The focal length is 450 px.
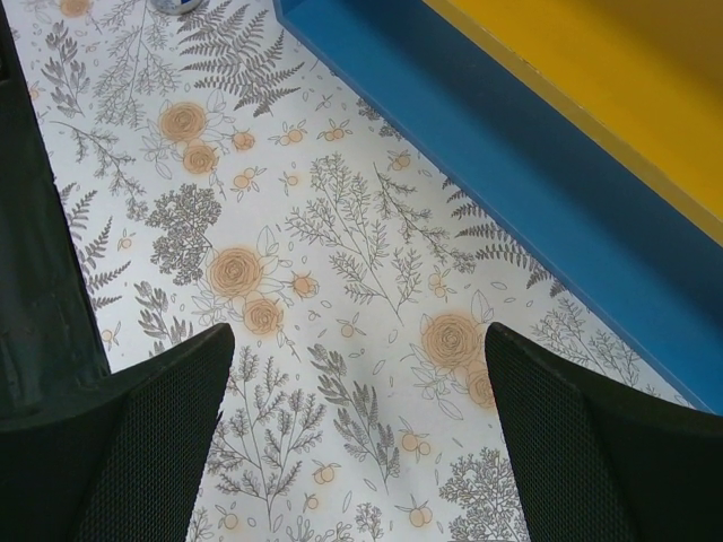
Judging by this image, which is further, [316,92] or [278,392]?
[316,92]

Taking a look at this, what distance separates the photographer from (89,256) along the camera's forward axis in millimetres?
343

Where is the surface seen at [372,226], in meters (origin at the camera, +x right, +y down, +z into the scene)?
(0.008, -0.039, 0.353)

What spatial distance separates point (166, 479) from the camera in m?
0.099

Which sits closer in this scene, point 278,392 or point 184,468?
point 184,468

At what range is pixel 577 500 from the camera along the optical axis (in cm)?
8.5

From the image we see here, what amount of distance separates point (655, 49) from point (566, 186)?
132mm

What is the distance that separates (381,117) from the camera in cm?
38.4

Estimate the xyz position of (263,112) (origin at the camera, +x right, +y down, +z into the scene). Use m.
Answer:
(-0.085, -0.142, 0.384)

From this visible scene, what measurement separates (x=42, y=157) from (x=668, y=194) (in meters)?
0.452

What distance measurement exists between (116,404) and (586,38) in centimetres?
26.7

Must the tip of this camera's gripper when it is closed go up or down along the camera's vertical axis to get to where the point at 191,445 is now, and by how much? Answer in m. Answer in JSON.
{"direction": "down", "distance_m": 0.024}

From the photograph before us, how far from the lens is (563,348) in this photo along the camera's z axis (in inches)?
12.85

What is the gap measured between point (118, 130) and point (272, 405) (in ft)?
0.884

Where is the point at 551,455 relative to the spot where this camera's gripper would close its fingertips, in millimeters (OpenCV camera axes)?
(43, 20, -53)

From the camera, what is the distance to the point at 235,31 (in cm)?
41.0

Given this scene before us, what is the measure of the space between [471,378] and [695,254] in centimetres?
19.8

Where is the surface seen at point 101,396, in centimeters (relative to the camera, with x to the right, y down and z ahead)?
(-5.0, 2.3, 8.5)

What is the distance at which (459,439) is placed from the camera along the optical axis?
0.307 meters

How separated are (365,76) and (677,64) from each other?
23.3 cm

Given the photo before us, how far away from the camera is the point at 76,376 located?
0.318m

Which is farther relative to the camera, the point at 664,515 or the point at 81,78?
the point at 81,78

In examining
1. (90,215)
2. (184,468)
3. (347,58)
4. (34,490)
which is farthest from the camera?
(347,58)

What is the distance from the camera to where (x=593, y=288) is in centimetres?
32.9

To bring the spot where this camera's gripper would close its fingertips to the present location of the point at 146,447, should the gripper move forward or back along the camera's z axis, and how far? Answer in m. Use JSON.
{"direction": "back", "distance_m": 0.060}

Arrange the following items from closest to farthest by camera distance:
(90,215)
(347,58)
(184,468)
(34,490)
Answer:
1. (34,490)
2. (184,468)
3. (90,215)
4. (347,58)

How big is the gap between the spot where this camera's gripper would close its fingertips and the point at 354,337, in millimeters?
180
